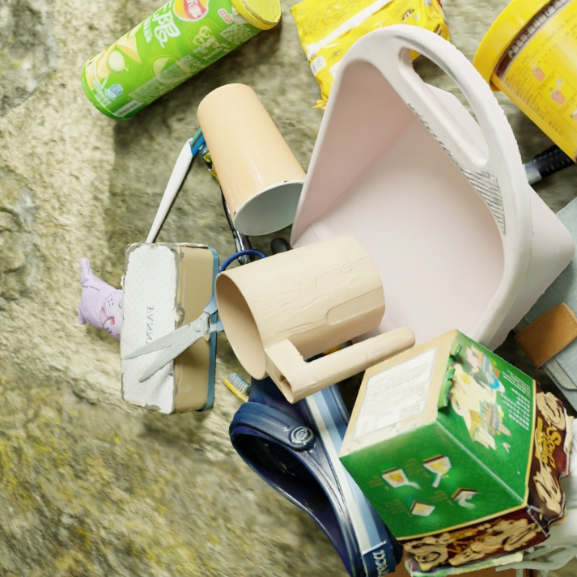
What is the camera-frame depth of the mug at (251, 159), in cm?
66.6
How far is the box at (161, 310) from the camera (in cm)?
74.5
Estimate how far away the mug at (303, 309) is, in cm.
54.5
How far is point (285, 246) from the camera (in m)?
0.663
